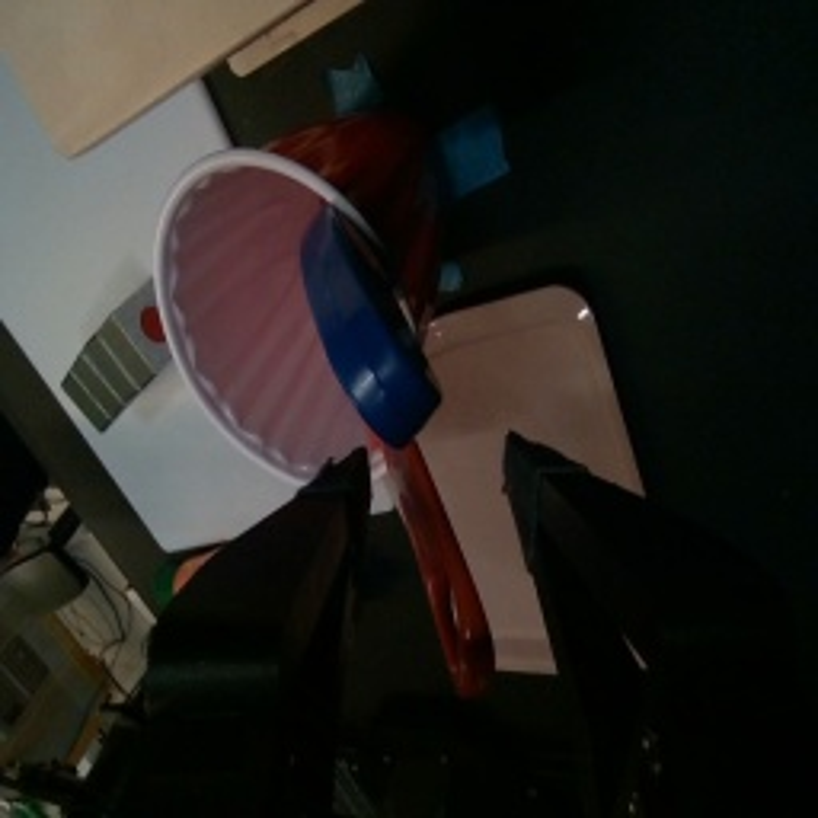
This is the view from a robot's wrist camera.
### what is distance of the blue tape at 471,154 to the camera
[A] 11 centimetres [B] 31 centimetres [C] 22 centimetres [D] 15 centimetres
C

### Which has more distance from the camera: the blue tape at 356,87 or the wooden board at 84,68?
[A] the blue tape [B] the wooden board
A

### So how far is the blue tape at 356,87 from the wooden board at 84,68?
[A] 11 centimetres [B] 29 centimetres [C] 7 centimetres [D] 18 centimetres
A

